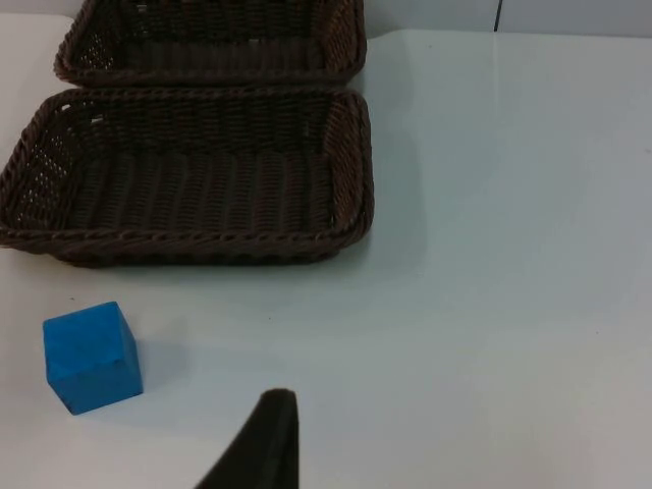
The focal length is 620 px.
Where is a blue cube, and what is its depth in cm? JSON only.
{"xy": [92, 355], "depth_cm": 40.6}
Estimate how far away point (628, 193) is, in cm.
55.1
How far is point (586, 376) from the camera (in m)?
0.43
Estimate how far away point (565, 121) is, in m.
0.62
